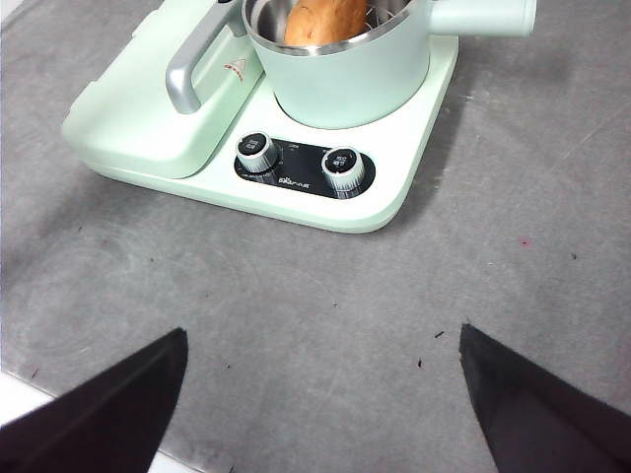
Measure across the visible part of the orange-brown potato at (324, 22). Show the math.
Actual span ≈ 6.8 cm
Opposite edges: (287, 22), (364, 22)
Span in pixels = 364 - 287 = 77 px
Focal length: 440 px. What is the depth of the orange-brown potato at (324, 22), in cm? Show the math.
Distance = focal length · actual span / span in pixels = 440 · 6.8 / 77 = 38.9 cm
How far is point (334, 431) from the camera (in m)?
0.322
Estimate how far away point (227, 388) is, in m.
0.357
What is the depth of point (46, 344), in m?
0.419
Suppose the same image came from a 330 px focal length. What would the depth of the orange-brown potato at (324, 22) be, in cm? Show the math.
Distance = focal length · actual span / span in pixels = 330 · 6.8 / 77 = 29.1 cm
